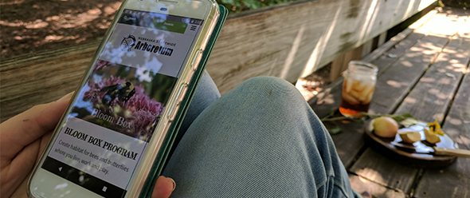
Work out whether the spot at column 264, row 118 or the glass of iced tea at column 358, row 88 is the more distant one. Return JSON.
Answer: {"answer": "glass of iced tea at column 358, row 88"}
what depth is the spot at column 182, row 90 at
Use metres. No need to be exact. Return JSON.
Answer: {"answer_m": 0.37}
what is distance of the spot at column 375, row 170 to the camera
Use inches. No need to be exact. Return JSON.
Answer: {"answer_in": 25}
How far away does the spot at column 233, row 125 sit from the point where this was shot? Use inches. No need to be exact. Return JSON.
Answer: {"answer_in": 15}
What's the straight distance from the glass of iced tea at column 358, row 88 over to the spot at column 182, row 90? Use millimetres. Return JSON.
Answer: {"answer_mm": 525}
